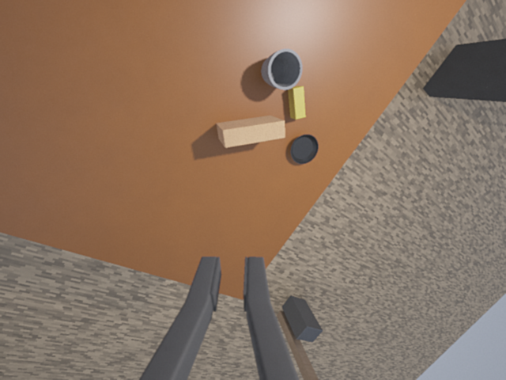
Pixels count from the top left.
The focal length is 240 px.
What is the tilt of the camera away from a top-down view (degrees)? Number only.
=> 29
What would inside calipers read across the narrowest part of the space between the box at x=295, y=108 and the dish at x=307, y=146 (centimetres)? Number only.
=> 3.5
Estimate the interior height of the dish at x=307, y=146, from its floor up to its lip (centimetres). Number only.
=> 1.0
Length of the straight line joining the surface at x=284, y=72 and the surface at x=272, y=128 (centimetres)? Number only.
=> 11.5
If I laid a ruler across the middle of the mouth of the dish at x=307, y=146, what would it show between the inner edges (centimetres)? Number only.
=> 5.9
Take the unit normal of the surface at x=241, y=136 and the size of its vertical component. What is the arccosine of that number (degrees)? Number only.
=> 0
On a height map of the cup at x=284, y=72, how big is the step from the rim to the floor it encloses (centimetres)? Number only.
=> 5.2
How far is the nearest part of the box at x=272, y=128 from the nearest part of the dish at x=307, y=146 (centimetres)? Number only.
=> 4.8
